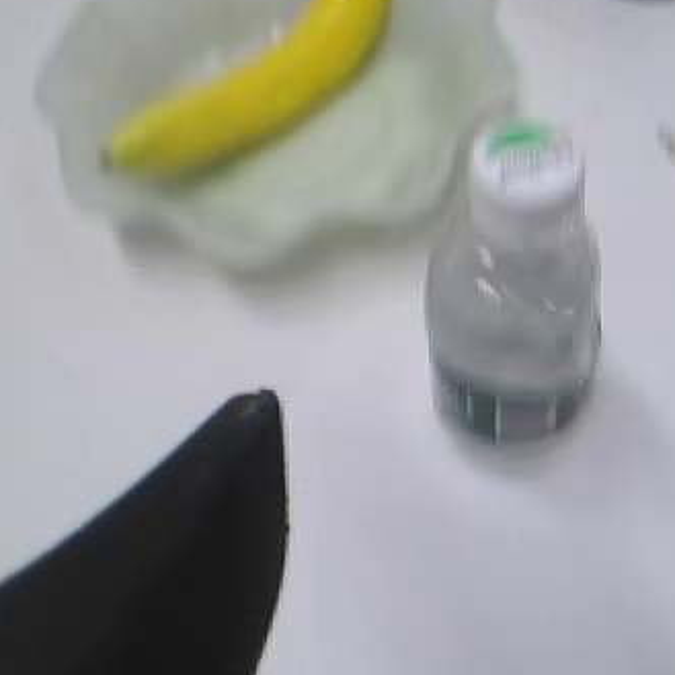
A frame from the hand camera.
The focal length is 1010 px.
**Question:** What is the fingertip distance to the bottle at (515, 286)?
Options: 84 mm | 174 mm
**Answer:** 174 mm

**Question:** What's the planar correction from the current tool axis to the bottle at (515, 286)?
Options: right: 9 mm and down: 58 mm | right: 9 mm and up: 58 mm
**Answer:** right: 9 mm and down: 58 mm

